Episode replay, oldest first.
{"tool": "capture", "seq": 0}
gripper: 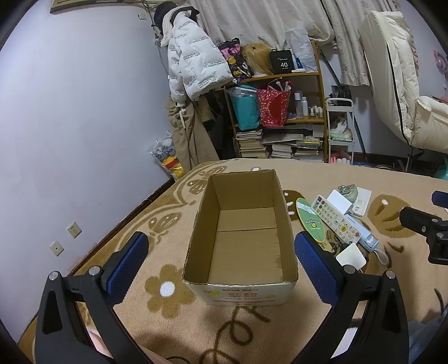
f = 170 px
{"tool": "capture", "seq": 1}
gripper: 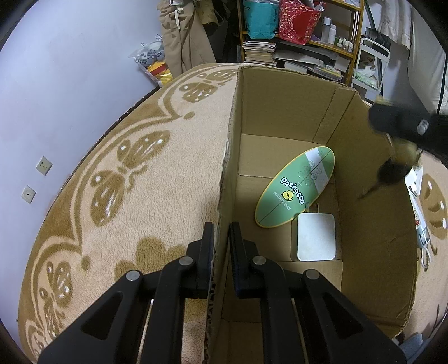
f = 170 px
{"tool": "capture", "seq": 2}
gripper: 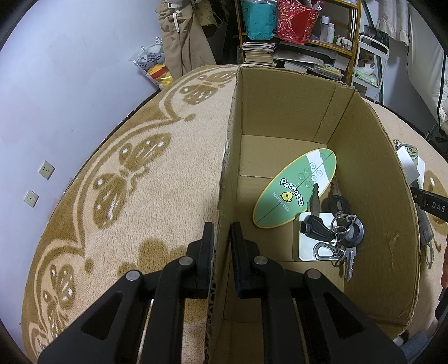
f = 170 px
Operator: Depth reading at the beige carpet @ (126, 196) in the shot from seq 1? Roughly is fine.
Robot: About 22 cm.
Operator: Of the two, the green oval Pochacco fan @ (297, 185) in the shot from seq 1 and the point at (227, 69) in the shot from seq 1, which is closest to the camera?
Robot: That would be the green oval Pochacco fan @ (297, 185) in the shot from seq 1.
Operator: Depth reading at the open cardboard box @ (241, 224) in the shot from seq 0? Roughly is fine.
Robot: Around 38 cm.
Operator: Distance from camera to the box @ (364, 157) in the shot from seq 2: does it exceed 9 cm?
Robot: yes
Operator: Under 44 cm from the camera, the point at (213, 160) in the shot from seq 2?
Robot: yes
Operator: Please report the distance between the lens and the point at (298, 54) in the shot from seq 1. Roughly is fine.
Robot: The point at (298, 54) in the shot from seq 1 sits about 75 cm away.
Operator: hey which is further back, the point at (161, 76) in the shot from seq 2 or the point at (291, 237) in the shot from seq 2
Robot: The point at (161, 76) in the shot from seq 2 is further away.
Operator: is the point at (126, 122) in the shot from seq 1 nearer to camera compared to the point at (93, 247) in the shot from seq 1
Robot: no
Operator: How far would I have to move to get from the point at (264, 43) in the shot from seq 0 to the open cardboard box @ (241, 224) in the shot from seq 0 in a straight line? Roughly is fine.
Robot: They're about 127 cm apart.
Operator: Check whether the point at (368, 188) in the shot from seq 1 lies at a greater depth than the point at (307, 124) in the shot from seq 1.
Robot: no
